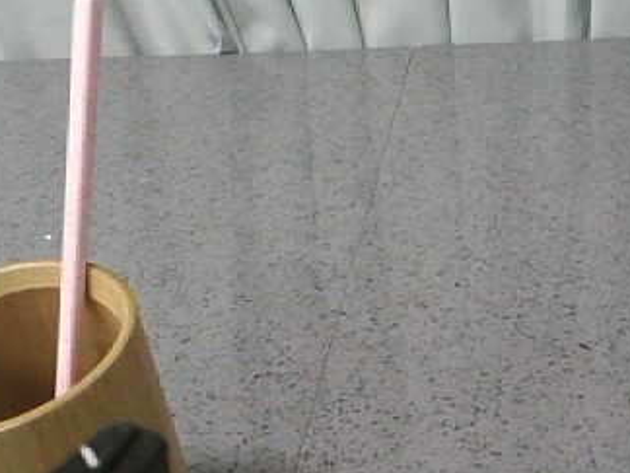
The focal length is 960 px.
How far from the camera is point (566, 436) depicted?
401 mm

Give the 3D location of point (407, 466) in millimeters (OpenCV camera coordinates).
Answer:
(39, 97, 403)

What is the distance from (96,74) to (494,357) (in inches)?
9.12

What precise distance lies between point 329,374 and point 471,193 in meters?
0.17

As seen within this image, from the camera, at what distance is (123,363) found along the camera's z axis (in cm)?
29.1

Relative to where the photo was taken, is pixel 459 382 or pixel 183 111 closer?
pixel 459 382

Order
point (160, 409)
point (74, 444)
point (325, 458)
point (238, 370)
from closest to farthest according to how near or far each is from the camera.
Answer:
1. point (74, 444)
2. point (160, 409)
3. point (325, 458)
4. point (238, 370)

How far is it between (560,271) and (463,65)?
0.882ft

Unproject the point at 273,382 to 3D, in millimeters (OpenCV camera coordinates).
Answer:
(-20, 69, 460)

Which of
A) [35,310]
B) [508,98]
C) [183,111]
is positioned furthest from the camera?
[183,111]

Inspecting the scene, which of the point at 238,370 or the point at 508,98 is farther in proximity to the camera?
the point at 508,98

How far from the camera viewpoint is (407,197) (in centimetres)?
57.8

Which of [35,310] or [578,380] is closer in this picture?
[35,310]

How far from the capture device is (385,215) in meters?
0.57

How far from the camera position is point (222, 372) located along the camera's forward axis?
0.47 m

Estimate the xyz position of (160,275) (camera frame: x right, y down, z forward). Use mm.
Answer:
(-86, 22, 548)

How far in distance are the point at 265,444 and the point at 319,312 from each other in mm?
92

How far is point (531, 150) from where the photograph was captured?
0.60 metres

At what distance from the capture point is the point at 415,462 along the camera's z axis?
15.91 inches

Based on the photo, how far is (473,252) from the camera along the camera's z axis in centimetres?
52.1

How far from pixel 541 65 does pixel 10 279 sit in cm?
47.9

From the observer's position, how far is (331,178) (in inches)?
24.04

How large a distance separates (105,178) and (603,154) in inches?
12.81
